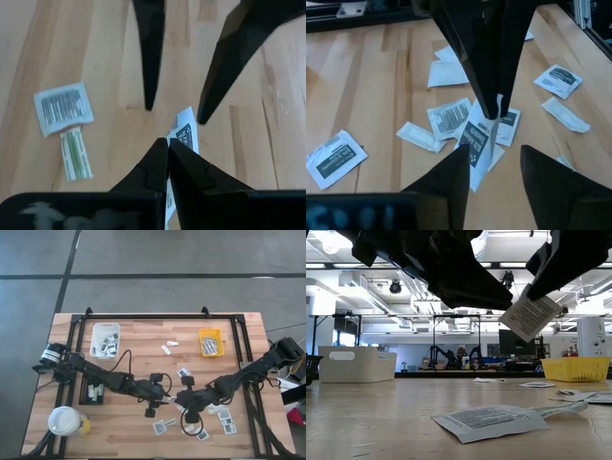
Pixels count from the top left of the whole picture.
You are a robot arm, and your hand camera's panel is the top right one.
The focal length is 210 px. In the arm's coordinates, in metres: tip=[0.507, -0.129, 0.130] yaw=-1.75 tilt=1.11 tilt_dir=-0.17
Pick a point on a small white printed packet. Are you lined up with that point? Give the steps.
Small white printed packet: at (480, 144)
Spot straight below the gripper: (495, 159)
Offset right in the image ≈ -0.008 m
Offset up in the image ≈ 0.008 m
Image right, in the arm's axes = (cos(yaw), sin(yaw)) = (cos(-1.75), sin(-1.75)) = (-0.178, -0.984)
Image up, in the arm's axes = (-sin(yaw), cos(yaw)) = (0.984, -0.178)
Move = offset right × image right + offset up × image up = -0.008 × (-0.178, -0.984) + 0.008 × (0.984, -0.178) = (0.009, 0.006) m
Target = tip + move = (0.507, -0.129) + (0.009, 0.006) = (0.516, -0.123) m
Distance to move = √(0.009² + 0.006²) = 0.011 m
Lined up (within 0.02 m)? 0.011 < 0.02, so yes
